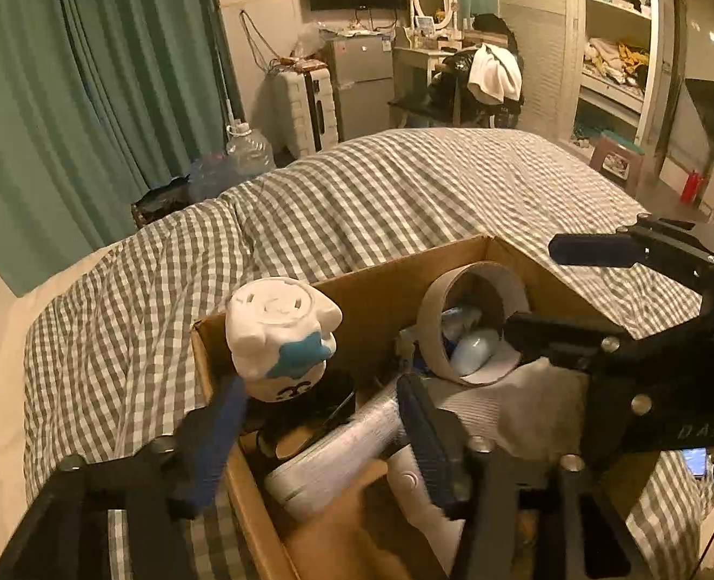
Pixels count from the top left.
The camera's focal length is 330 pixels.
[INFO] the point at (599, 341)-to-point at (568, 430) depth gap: 5.3 centimeters
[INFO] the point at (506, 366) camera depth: 20.9 centimeters
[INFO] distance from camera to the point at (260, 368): 12.8 centimeters
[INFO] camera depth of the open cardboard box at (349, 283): 18.0 centimeters
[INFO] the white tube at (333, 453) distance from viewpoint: 15.8 centimeters
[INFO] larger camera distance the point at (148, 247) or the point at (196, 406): The point at (148, 247)
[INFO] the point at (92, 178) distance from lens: 119.6 centimeters
